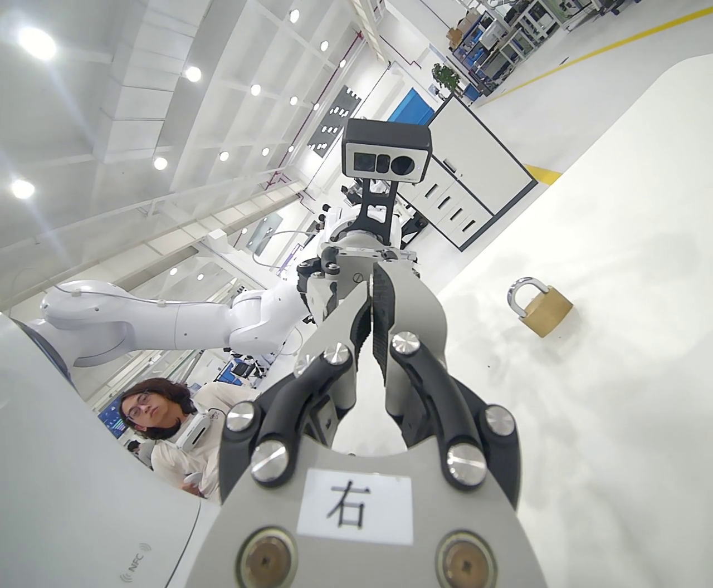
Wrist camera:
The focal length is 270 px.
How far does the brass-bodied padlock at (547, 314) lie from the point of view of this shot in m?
0.25 m
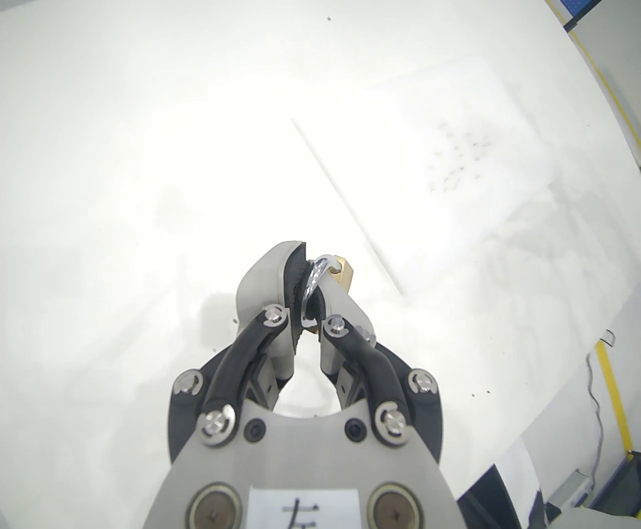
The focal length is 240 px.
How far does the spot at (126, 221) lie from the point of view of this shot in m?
0.17 m
